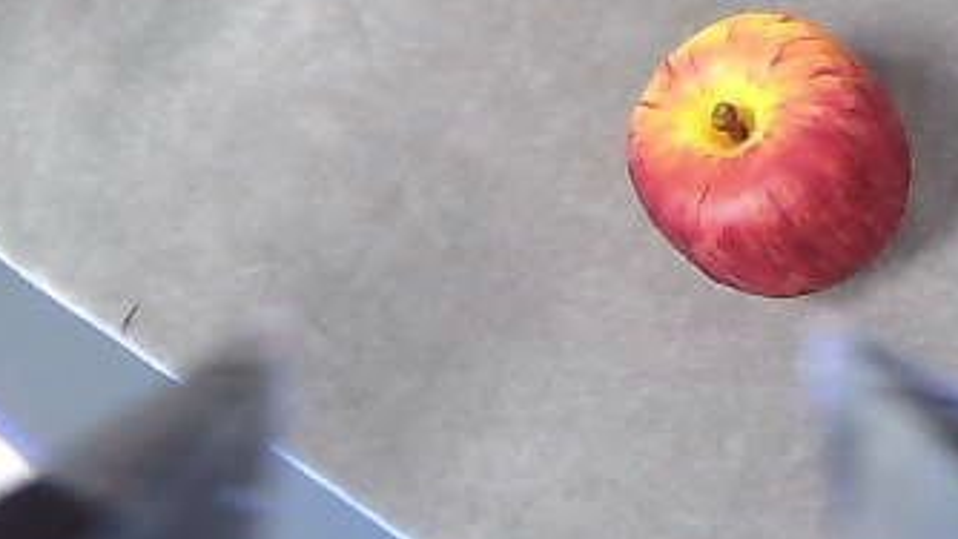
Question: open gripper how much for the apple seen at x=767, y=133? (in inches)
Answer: Approximately 2.9 inches.

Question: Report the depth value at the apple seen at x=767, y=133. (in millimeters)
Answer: Approximately 321 millimeters.

